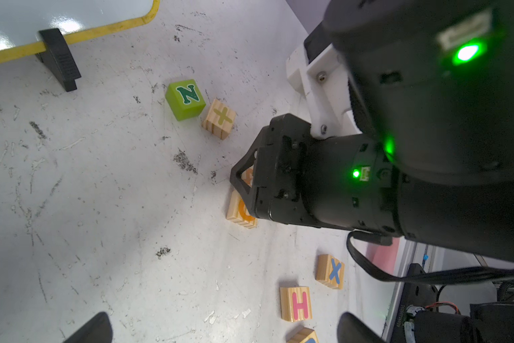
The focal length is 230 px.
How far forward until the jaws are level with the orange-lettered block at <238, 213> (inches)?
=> 5.2 inches
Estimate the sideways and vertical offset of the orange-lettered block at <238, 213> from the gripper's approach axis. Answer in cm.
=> 1.1 centimetres to the right; 2.7 centimetres down
